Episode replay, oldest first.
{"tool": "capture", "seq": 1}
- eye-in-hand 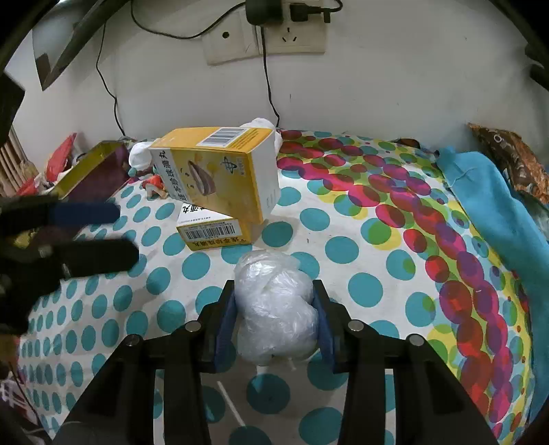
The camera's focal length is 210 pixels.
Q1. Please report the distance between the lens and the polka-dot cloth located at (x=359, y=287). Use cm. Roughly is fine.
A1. About 12 centimeters

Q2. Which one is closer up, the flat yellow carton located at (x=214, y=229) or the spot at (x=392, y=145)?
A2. The flat yellow carton located at (x=214, y=229)

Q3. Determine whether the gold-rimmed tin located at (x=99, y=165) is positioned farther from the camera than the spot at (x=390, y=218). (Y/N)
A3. Y

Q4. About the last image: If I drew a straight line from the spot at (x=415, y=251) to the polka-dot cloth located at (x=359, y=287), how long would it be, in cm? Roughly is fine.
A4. About 6 centimeters

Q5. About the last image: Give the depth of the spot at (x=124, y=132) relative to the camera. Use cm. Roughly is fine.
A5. About 38 centimeters

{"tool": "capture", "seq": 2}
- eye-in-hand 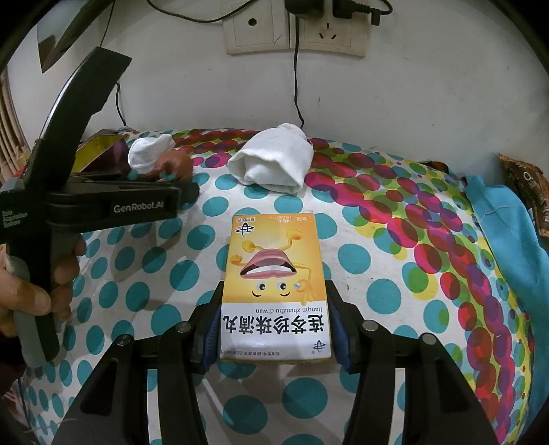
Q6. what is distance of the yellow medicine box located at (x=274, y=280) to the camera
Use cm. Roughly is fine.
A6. About 10 centimeters

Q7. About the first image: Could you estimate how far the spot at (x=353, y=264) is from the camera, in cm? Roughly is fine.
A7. About 13 centimeters

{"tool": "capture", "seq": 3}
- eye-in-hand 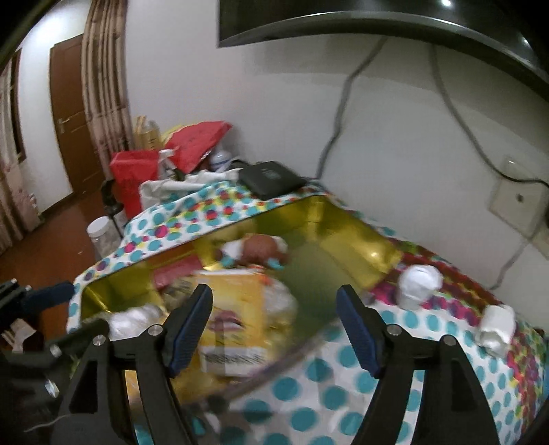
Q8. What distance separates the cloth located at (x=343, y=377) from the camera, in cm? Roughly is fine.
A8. About 15 centimeters

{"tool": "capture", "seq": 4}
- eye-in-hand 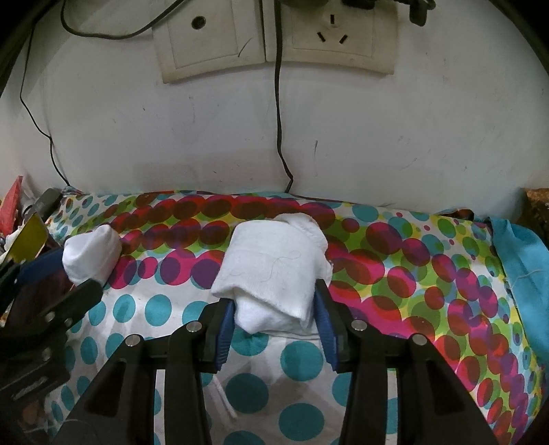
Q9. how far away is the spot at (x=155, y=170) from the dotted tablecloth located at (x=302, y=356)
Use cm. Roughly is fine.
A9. About 22 centimeters

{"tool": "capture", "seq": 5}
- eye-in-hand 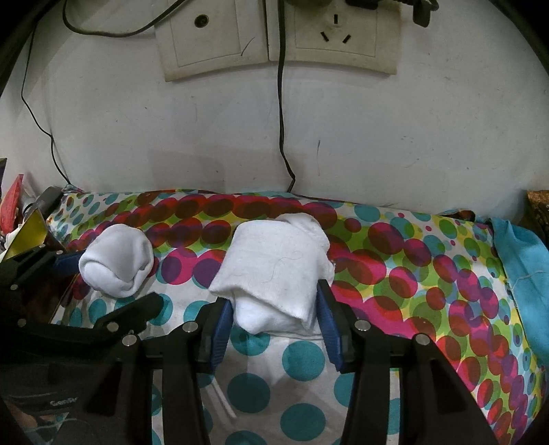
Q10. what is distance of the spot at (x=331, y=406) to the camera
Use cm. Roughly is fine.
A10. About 8 centimeters

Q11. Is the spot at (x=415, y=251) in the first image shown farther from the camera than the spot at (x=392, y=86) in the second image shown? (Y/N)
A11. N

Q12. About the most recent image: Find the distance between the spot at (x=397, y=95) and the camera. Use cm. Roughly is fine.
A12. About 10 centimeters

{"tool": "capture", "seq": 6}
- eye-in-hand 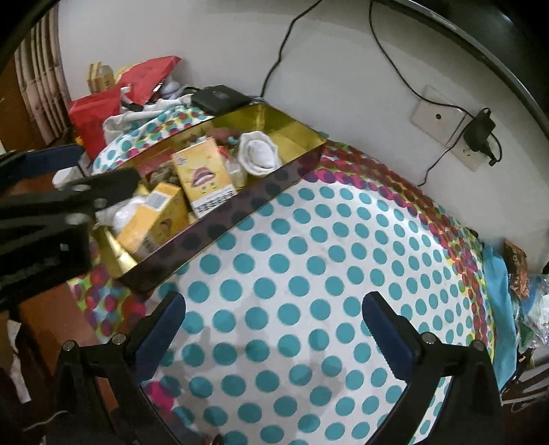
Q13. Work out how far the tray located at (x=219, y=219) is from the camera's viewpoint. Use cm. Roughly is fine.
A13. About 22 centimeters

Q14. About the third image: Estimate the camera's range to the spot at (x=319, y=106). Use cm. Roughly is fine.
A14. About 32 centimeters

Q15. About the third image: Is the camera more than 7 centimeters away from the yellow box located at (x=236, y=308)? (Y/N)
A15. Y

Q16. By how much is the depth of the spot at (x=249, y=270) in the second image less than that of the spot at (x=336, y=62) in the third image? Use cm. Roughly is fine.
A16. 15 centimeters

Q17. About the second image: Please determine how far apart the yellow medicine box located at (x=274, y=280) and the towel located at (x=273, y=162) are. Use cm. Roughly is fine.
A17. About 10 centimeters

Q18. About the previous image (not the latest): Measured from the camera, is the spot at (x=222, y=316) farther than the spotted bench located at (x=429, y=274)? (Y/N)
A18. N

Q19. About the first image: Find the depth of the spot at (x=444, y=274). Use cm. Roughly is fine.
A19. About 12 centimeters

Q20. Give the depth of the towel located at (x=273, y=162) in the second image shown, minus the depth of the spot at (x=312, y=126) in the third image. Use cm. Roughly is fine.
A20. -20 centimeters

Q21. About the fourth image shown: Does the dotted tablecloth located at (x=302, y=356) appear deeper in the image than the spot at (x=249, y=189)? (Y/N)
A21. N

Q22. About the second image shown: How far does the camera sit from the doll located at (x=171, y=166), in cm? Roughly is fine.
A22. About 17 centimeters

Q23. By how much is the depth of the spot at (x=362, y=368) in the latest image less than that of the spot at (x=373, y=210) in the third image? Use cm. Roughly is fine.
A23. 16 centimeters

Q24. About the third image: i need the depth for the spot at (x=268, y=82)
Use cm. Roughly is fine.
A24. About 37 centimeters

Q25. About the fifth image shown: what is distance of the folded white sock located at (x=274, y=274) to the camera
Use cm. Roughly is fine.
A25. About 10 centimeters

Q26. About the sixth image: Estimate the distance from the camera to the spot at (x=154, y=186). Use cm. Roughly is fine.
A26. About 22 centimeters

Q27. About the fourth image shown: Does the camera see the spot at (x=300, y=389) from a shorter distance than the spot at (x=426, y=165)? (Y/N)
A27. Y

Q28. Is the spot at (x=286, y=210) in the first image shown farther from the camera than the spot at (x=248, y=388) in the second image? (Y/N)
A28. Y

